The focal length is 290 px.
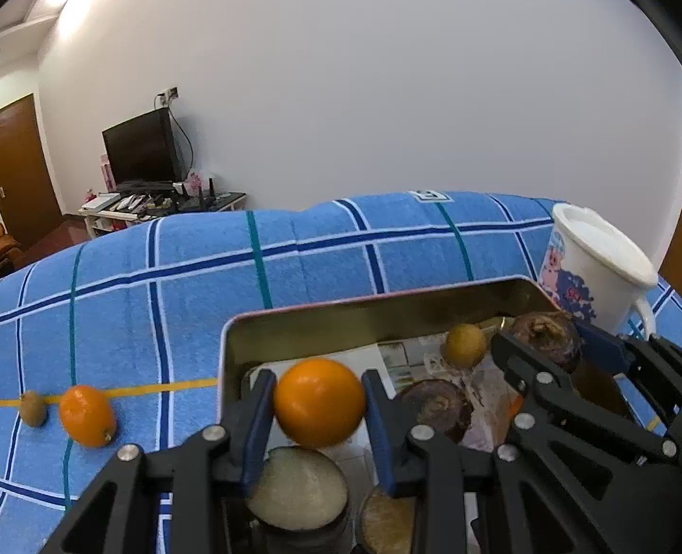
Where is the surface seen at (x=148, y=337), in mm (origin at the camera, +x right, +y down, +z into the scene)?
(-129, 38, 162)

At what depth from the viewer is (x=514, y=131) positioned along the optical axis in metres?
0.815

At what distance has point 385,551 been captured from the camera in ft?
0.209

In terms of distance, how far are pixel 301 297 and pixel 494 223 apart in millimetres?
185

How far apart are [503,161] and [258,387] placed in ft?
3.684

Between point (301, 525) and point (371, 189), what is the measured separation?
1.195 meters

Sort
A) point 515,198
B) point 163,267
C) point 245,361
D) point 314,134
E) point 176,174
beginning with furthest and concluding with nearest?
point 176,174 → point 314,134 → point 515,198 → point 163,267 → point 245,361

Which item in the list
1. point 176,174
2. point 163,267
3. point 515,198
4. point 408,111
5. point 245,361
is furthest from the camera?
point 176,174

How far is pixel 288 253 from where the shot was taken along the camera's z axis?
0.192 meters

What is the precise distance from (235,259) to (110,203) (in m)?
2.032

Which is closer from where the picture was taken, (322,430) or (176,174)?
(322,430)

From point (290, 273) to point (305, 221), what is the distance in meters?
0.040

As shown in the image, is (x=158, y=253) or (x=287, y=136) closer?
(x=158, y=253)

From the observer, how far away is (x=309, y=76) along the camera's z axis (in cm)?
97.6

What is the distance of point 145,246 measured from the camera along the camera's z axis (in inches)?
7.11

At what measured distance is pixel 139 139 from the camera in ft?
4.096

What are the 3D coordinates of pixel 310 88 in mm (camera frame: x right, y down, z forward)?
(-106, -776, 1006)

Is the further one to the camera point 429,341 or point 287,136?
point 287,136

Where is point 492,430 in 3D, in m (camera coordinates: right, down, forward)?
(0.089, 0.084, 0.133)

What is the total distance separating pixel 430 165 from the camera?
3.351 ft

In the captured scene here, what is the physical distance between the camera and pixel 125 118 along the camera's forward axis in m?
1.376

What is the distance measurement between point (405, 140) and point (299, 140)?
0.452 metres

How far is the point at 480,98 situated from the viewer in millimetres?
803
